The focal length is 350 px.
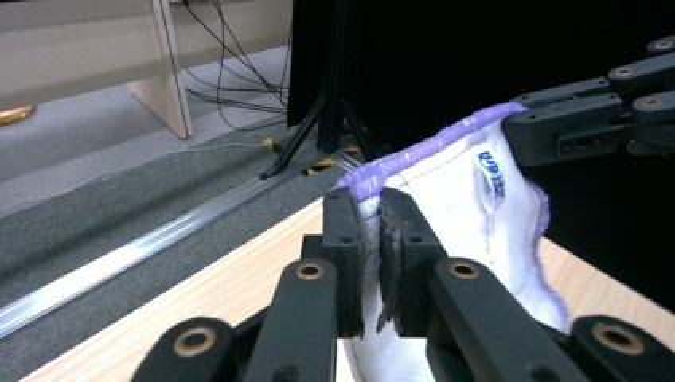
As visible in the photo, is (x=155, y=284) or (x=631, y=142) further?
(x=155, y=284)

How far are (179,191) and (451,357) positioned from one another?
1435 millimetres

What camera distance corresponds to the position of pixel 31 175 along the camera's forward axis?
1300mm

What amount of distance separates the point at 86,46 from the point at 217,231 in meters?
0.750

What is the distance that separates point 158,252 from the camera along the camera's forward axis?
3.744ft

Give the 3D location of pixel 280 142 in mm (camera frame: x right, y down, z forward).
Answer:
(-267, -230, 1631)

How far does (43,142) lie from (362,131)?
1.349 m

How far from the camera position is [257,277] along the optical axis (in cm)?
40.5

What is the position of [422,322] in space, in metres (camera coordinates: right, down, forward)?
(0.019, 0.029, 0.076)

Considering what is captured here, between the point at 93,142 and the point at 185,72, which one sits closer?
the point at 93,142

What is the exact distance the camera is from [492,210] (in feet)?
0.420

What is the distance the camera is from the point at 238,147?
159.4 cm

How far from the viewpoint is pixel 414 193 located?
112 millimetres

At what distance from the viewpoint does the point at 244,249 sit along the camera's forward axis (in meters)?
0.431

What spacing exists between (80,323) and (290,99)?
1.042m

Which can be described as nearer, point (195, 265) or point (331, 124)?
point (195, 265)

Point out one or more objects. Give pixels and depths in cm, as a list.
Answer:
- cloth [468, 215]: 12.3 cm
- metal floor rail [159, 239]: 116.7 cm

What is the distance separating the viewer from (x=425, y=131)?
1.257 metres
